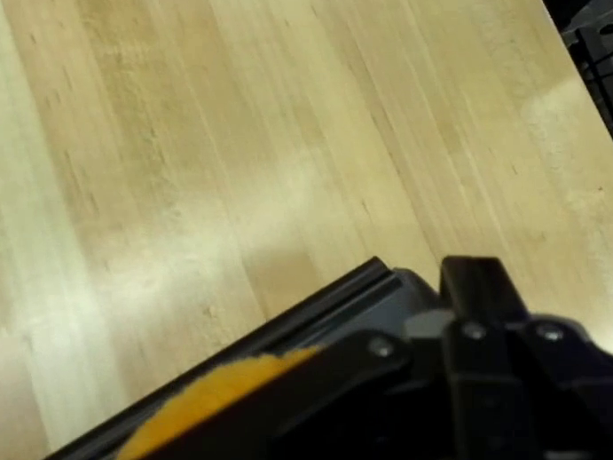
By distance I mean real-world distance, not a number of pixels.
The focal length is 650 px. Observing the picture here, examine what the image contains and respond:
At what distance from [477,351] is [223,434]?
0.05 metres

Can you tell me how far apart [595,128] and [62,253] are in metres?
0.26

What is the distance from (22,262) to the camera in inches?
8.99

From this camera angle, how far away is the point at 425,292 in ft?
0.86

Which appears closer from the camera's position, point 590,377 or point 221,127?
point 590,377

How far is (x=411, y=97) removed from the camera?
296 millimetres

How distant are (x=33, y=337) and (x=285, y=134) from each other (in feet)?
0.40

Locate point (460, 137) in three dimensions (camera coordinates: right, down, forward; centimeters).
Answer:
(7.2, -4.3, 29.7)

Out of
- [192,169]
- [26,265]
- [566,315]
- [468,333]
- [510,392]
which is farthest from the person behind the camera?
[566,315]

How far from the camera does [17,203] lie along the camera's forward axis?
0.23m

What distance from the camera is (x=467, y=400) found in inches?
3.76

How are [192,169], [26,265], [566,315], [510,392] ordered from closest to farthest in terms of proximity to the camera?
[510,392] → [26,265] → [192,169] → [566,315]

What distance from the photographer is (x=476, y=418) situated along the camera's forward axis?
91 mm

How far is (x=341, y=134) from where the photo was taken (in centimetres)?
27.9

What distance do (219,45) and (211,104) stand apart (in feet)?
0.09

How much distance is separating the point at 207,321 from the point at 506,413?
6.32 inches

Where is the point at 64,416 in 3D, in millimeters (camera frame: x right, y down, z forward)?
(-78, 60, 217)

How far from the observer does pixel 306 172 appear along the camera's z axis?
0.27 metres

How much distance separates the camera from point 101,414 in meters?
0.22

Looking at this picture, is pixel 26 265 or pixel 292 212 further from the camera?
pixel 292 212

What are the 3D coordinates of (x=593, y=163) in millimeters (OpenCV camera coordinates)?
(143, -33, 315)
